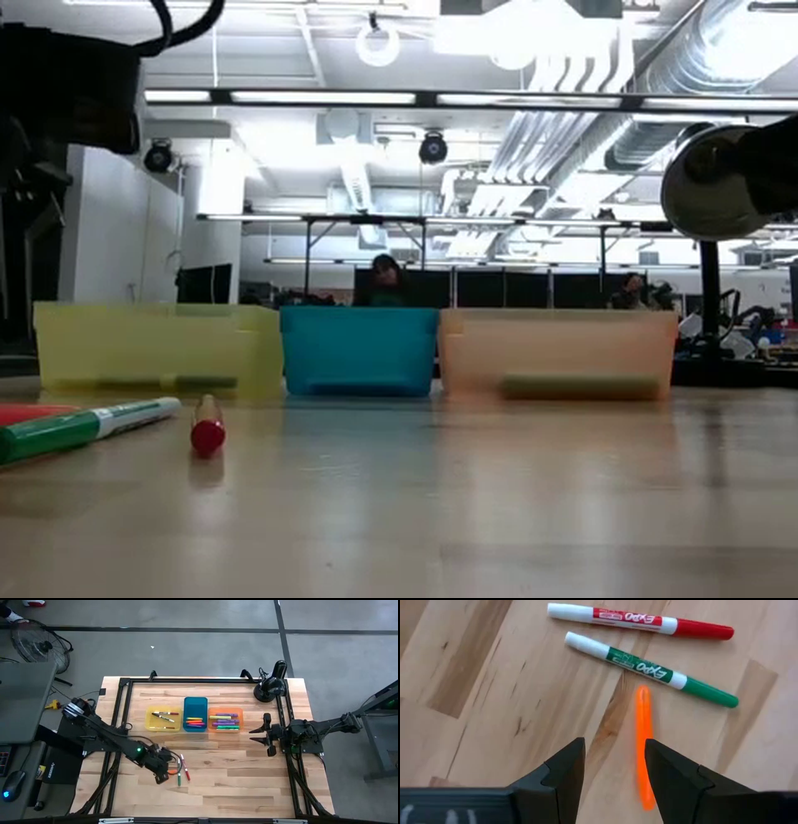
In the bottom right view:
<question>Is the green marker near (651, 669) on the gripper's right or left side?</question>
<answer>right</answer>
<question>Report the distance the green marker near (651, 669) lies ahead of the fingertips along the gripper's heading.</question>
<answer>1.8 inches</answer>
